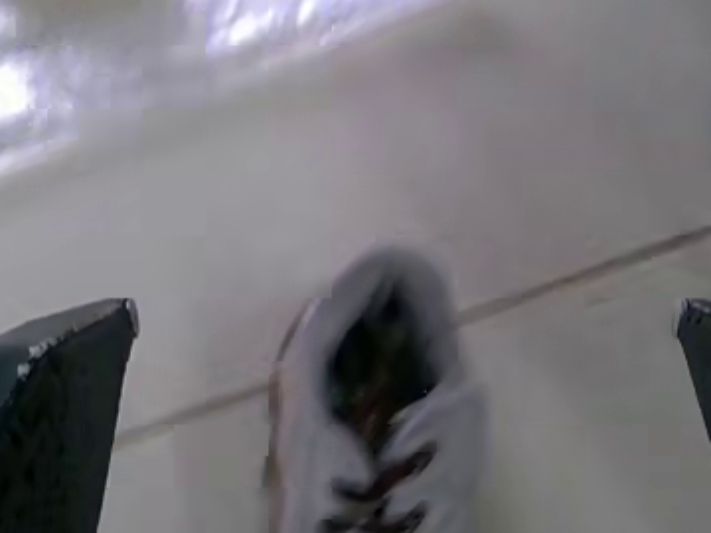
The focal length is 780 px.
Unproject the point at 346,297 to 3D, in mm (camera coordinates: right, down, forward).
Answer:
(-2, 8, 205)

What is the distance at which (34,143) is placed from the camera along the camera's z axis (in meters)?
0.276

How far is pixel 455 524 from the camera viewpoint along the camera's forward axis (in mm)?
178

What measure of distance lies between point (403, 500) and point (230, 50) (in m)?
0.191

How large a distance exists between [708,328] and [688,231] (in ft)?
0.624

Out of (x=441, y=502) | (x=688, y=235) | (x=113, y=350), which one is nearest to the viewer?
(x=113, y=350)

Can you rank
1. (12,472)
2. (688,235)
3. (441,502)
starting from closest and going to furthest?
(12,472) < (441,502) < (688,235)

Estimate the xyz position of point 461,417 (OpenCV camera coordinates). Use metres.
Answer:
(0.025, 0.036, 0.187)

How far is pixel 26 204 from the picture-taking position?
0.264 metres

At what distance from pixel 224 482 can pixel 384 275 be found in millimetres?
77

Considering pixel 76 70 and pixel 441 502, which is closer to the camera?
pixel 441 502

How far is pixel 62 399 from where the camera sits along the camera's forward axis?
75 millimetres

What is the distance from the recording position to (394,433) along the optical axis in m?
0.186

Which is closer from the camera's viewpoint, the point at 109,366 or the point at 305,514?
the point at 109,366

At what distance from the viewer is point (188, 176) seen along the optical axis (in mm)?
272

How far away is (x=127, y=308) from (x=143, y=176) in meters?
0.186

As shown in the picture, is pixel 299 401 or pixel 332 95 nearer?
pixel 299 401

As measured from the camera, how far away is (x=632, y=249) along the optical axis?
0.267m

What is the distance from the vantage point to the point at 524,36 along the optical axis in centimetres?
31.2

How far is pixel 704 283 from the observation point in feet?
0.859

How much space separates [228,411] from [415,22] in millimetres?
172

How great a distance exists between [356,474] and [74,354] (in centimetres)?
11.7

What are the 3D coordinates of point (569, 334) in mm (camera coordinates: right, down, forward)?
(68, 21, 249)
